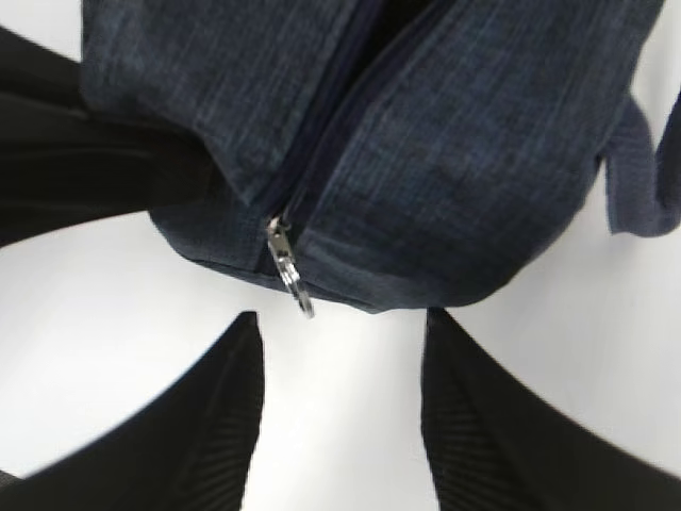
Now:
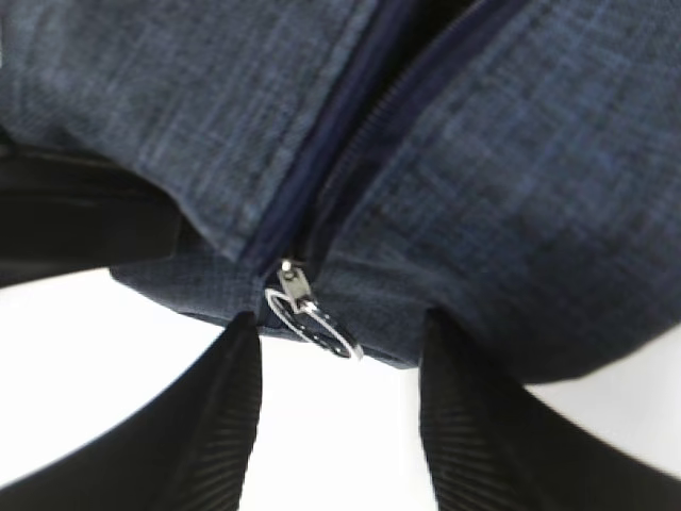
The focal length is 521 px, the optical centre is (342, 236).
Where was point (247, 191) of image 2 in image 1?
[273, 139]
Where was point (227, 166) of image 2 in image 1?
[257, 122]
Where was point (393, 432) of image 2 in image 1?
[370, 368]
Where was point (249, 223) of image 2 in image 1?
[275, 162]
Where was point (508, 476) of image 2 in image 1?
on the gripper
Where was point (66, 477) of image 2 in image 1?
on the gripper
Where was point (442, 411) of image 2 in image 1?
on the gripper
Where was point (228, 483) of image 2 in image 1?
on the gripper
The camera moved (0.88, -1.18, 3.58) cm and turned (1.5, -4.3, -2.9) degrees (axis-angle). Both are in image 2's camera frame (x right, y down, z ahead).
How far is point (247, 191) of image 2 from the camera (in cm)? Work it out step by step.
Match in image 1: (273, 139)
Lens distortion: small
Without the rotation = (273, 139) rotated by (-1.5, 4.3, 2.9) degrees = (317, 151)
Parallax in x = 317 - 247 = 70 px
Pixels from centre = 317 - 342 = -25 px
Depth = (focal length * move right - pixels from centre * move ahead) / parallax = (521 * 0.88 - (-25) * 3.58) / 70 = (458.48 - (-89.5)) / 70 = 547.98 / 70 = 7.8 cm
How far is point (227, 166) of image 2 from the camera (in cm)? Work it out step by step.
Match in image 1: (257, 122)
Lens distortion: small
Without the rotation = (257, 122) rotated by (-1.5, 4.3, 2.9) degrees = (302, 134)
Parallax in x = 302 - 227 = 75 px
Pixels from centre = 302 - 342 = -40 px
Depth = (focal length * move right - pixels from centre * move ahead) / parallax = (521 * 0.88 - (-40) * 3.58) / 75 = (458.48 - (-143.2)) / 75 = 601.68 / 75 = 8.0 cm
